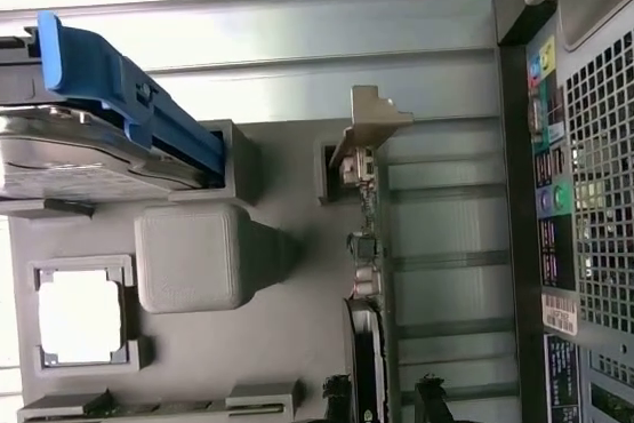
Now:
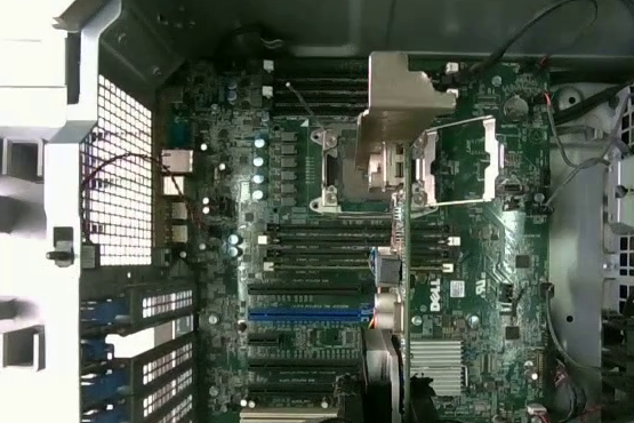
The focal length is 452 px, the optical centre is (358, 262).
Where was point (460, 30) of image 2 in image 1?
out of view
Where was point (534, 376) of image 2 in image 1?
out of view
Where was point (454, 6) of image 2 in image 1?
out of view
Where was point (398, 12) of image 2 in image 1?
out of view
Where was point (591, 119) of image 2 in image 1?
out of view
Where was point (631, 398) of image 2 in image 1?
out of view
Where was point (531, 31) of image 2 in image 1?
out of view
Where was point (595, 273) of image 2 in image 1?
out of view
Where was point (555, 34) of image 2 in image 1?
out of view
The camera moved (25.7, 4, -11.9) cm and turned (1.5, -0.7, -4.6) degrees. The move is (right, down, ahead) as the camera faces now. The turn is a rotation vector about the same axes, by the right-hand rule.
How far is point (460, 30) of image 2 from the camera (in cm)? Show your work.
Same point in image 1: out of view, so can't triangulate
Depth ~ 32.4 cm
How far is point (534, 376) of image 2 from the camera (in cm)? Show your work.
Same point in image 1: out of view, so can't triangulate
Depth ~ 36.1 cm
